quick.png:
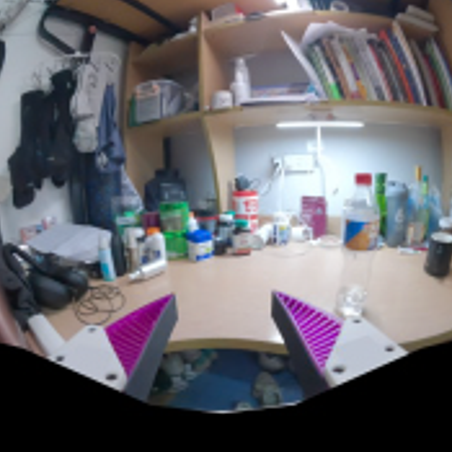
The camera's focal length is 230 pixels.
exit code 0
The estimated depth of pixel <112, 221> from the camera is six hundred ninety-five millimetres.
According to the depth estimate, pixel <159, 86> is six hundred eighty-three millimetres from the camera.
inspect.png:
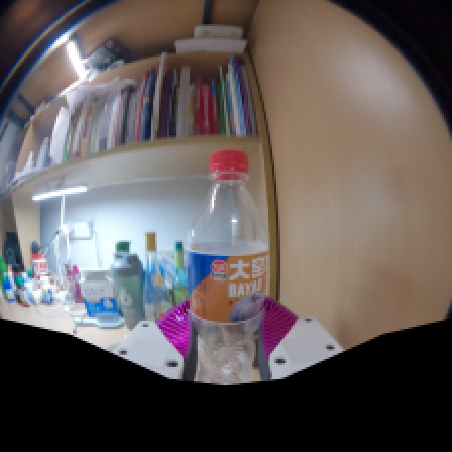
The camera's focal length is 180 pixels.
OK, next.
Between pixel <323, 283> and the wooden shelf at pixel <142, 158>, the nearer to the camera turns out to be pixel <323, 283>.
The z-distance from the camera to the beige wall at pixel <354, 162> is one hundred thirty-eight millimetres.
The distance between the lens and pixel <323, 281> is two hundred three millimetres.
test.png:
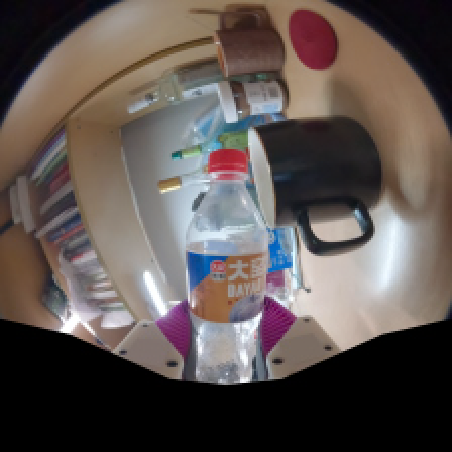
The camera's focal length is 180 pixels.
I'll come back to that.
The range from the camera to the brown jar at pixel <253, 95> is two hundred thirty millimetres.
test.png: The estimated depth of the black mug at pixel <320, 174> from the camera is one hundred millimetres.
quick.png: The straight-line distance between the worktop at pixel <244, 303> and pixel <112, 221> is five hundred twenty-three millimetres.
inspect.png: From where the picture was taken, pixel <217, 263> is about eighty-eight millimetres away.
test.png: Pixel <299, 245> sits three hundred eighty-five millimetres from the camera.
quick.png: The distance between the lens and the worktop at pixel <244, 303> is four hundred thirty-one millimetres.
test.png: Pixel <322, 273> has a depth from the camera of two hundred sixty-six millimetres.
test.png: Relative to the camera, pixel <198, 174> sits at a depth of three hundred seventy-six millimetres.
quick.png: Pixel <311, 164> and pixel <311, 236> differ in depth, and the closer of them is pixel <311, 236>.
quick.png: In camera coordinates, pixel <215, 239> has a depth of seven hundred thirty-four millimetres.
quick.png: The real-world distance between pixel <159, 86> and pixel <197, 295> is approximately seven hundred fourteen millimetres.
